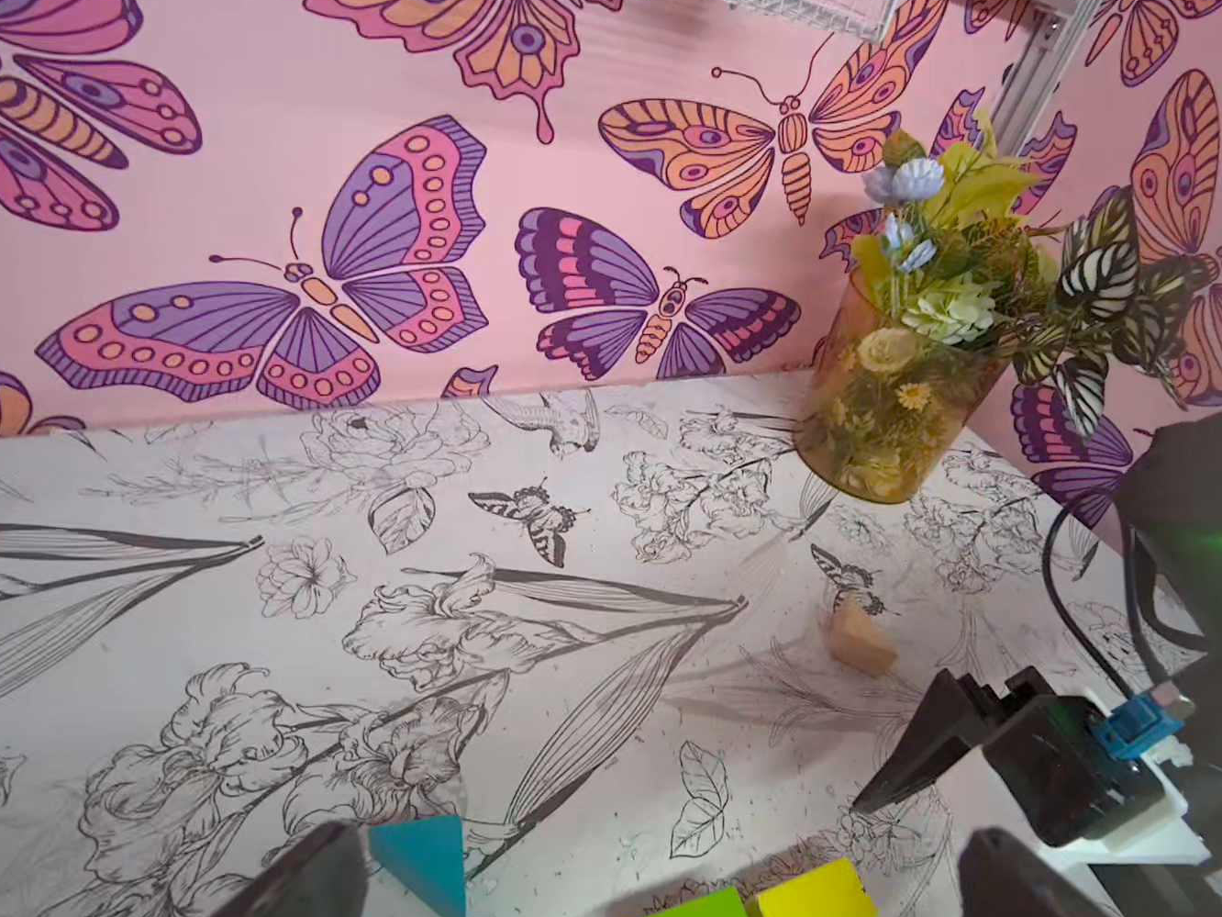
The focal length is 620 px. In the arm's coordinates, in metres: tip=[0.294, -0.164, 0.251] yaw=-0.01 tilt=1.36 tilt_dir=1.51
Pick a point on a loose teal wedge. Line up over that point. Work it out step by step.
Loose teal wedge: pixel (422, 863)
Spot straight below the gripper: below the picture
Gap right in the picture ≈ -0.062 m
Gap up in the picture ≈ 0.079 m
Picture right, in the arm's axes = (cos(yaw), sin(yaw)) = (cos(-0.01), sin(-0.01)) = (1.000, -0.010)
Picture up, in the arm's axes = (-sin(yaw), cos(yaw)) = (0.010, 1.000)
Move = gap right * picture right + gap up * picture up = -0.062 * (1.000, -0.010) + 0.079 * (0.010, 1.000) = (-0.061, 0.080) m
Goal = tip + move = (0.294, -0.164) + (-0.061, 0.080) = (0.233, -0.084) m
Length of the move = sqrt((-0.061)^2 + 0.080^2) = 0.101 m
Lined up already (within 0.02 m)? 0.101 >= 0.02, so no
